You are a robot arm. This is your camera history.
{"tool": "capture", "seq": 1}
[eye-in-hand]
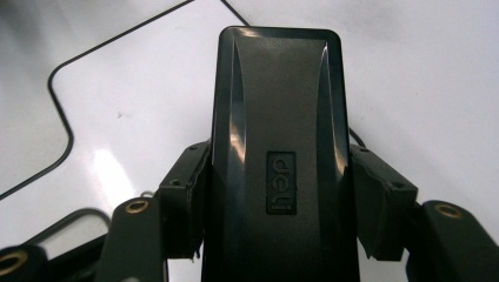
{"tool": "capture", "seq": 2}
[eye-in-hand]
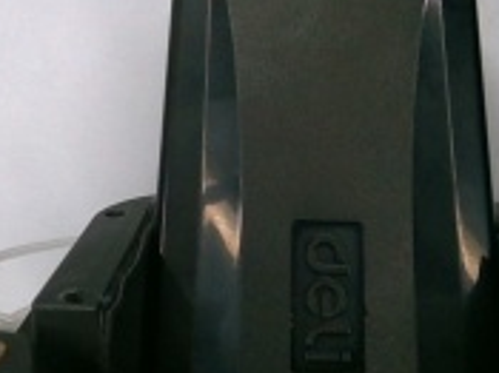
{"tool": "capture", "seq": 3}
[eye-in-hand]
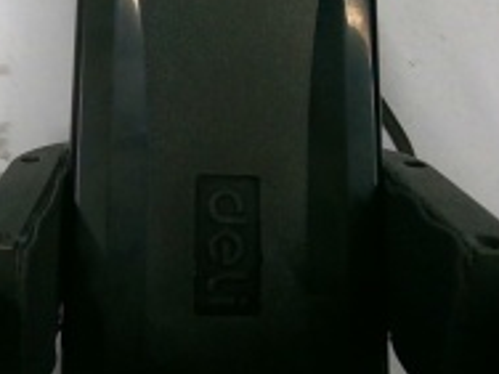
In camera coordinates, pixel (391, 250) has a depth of 8.2 cm.
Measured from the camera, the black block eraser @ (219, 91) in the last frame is 7.9 cm away.
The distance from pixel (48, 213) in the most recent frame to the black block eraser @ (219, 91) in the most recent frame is 2.8 cm.
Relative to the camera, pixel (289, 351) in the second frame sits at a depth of 7.2 cm.
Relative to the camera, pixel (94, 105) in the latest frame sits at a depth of 7.7 cm.
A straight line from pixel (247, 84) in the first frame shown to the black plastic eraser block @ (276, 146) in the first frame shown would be 2.3 cm long.
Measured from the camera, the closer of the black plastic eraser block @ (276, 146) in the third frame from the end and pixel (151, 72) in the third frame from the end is the black plastic eraser block @ (276, 146) in the third frame from the end.
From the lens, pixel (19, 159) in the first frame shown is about 18.1 cm away.
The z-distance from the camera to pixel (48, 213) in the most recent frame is 7.0 cm.
